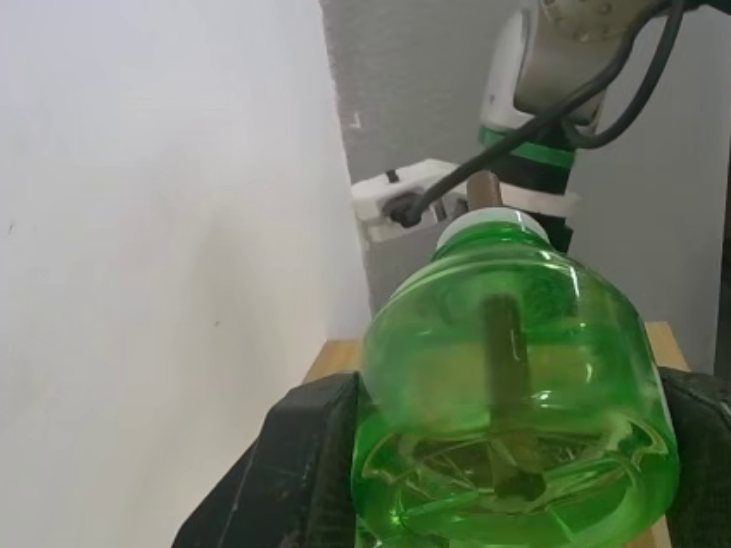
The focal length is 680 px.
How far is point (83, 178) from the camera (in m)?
0.286
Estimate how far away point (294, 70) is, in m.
0.542
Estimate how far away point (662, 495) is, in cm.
8.3
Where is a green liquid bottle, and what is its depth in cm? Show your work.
Pixel: (517, 448)
Edge pixels: (363, 388), (661, 388)
Size in the image = 661 - 363 = 298 px
Actual size ≈ 3.8 cm
Depth = focal length × actual size / size in the image = 680 × 3.8 / 298 = 8.7 cm
